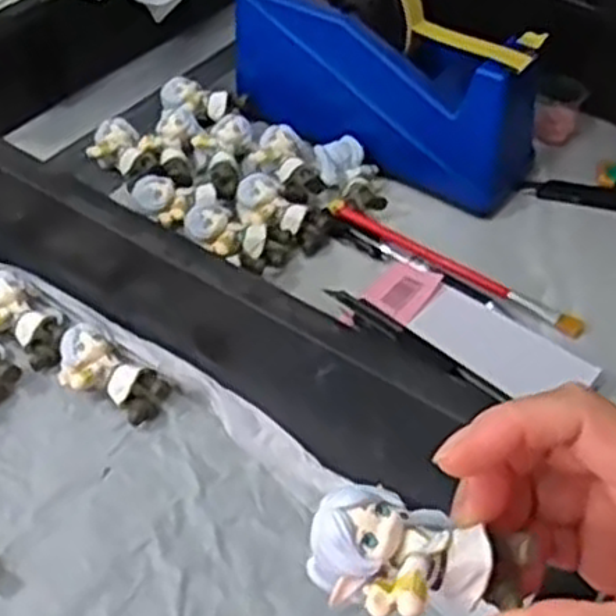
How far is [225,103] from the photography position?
660mm

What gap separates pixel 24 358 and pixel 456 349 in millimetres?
236

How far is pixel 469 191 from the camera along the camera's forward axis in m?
0.599

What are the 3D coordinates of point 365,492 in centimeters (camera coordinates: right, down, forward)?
(1.7, 5.3, 27.7)

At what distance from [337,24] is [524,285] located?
0.203 m

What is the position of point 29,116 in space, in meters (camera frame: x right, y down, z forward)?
(-0.200, -0.138, 0.675)

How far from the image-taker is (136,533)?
439mm

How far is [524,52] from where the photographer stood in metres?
0.567

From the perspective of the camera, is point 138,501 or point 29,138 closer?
point 138,501

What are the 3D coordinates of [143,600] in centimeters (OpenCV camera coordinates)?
(-7.1, 12.6, 41.8)

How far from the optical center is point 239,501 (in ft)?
1.492

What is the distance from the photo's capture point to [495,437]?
27.0cm

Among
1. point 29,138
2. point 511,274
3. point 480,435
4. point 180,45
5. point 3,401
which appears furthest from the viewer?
point 180,45

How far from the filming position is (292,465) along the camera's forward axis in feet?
1.523

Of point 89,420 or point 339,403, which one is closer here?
point 339,403

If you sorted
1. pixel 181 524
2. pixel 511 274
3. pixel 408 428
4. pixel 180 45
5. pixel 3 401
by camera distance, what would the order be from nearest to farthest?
pixel 408 428 < pixel 181 524 < pixel 3 401 < pixel 511 274 < pixel 180 45

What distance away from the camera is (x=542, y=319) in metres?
0.543

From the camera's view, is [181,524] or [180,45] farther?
[180,45]

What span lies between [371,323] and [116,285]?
0.141 metres

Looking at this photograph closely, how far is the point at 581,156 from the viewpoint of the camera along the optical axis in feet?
2.177

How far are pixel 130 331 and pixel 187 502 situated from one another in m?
0.098

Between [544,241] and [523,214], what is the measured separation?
0.090 ft

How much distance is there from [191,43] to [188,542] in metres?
0.461
